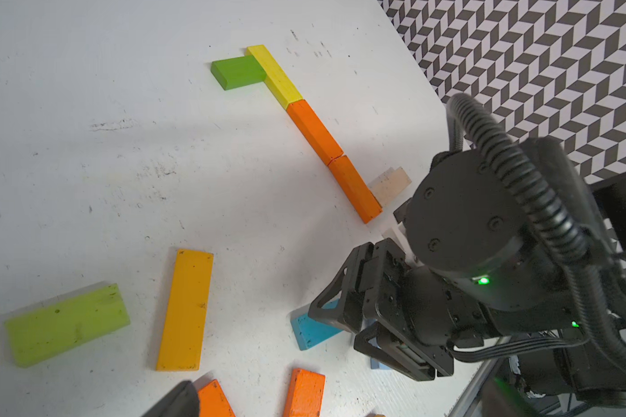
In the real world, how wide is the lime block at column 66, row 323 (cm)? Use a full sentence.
The lime block at column 66, row 323 has a width of 3.3cm.
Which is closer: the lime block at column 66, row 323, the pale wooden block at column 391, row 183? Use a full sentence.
Comparing the lime block at column 66, row 323 and the pale wooden block at column 391, row 183, the smaller distance from the camera belongs to the lime block.
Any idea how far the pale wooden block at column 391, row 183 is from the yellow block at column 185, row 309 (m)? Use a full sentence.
The segment joining the pale wooden block at column 391, row 183 and the yellow block at column 185, row 309 has a length of 0.318m.
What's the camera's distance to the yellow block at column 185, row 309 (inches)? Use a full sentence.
In camera coordinates, the yellow block at column 185, row 309 has a depth of 9.6in.
